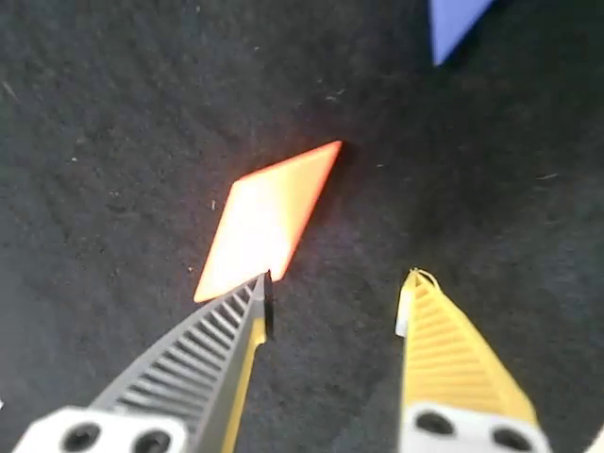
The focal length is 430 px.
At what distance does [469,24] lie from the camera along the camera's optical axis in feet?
0.360

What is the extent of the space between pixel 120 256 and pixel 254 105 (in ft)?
0.278

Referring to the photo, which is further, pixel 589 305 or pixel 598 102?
pixel 589 305

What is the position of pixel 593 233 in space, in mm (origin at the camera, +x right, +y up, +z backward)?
(90, -3, -129)

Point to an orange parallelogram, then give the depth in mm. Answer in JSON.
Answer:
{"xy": [268, 216], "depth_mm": 146}

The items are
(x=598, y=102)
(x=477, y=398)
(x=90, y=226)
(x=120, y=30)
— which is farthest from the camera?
(x=90, y=226)

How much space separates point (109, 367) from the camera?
0.199 meters

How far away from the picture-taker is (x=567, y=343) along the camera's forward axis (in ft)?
0.477

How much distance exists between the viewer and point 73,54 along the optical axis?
5.71 inches

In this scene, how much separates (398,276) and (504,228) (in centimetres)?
3.7

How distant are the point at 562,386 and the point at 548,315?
0.102 ft

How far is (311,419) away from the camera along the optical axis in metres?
0.184

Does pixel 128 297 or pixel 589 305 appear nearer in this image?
pixel 589 305

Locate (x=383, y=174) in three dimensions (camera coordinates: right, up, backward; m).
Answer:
(0.029, 0.015, -0.136)

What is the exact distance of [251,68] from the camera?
5.22 inches

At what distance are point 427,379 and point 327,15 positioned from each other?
0.322 feet

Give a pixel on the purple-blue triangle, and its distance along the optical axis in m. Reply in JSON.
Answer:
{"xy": [454, 24], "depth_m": 0.111}

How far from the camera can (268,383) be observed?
0.597 feet

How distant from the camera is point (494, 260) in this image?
5.48 inches
